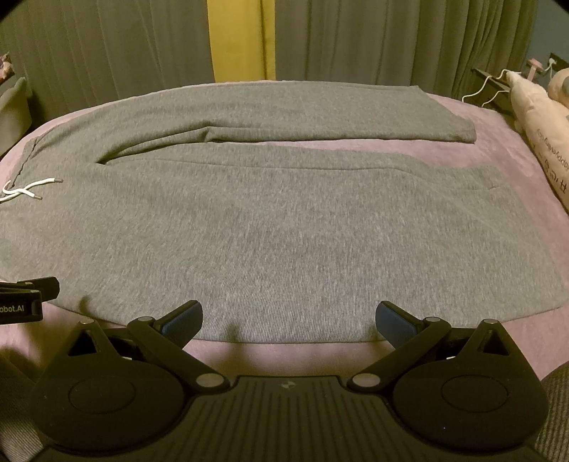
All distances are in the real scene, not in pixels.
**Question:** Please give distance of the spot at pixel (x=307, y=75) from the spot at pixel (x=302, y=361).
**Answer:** about 1.076 meters

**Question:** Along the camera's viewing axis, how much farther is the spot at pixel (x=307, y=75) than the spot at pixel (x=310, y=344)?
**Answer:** about 0.736 meters

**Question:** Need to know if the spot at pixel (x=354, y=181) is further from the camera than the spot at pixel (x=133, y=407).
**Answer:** yes

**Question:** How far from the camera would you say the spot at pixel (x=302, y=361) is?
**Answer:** about 0.184 meters

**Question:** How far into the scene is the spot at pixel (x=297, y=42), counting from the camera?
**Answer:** about 0.816 meters

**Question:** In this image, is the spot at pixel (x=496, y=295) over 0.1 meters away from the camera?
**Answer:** yes

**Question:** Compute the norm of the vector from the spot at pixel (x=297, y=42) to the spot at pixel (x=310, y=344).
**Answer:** about 1.059 meters

